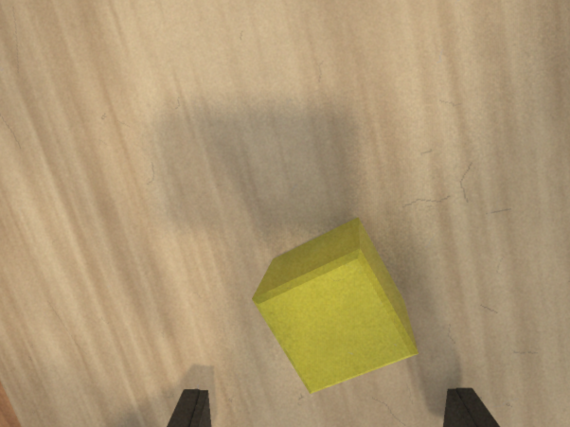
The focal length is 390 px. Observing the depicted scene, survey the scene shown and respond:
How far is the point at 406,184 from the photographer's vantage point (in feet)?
0.352

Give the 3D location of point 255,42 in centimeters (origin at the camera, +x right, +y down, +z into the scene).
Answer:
(-0.8, -4.6, 10.4)

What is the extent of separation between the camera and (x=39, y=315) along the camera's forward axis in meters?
0.141

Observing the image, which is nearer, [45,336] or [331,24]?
[331,24]

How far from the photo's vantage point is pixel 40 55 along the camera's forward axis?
0.115 metres

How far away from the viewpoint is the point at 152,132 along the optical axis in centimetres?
11.6

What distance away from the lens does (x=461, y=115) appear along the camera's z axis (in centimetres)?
10.0

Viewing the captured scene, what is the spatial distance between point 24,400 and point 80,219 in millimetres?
84

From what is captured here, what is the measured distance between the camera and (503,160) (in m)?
0.102

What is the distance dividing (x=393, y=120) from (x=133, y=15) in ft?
0.254

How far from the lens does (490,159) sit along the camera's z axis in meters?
0.102

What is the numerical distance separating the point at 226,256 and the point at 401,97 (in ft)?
0.226

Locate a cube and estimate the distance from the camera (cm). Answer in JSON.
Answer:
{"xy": [335, 308], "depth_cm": 8.9}

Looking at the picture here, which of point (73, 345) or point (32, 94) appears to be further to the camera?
point (73, 345)

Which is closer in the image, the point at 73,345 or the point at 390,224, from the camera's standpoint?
the point at 390,224

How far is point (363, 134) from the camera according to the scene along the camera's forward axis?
0.106m

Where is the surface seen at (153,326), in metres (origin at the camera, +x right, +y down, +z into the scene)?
(-0.045, 0.039, 0.134)

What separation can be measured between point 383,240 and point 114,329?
0.098 meters
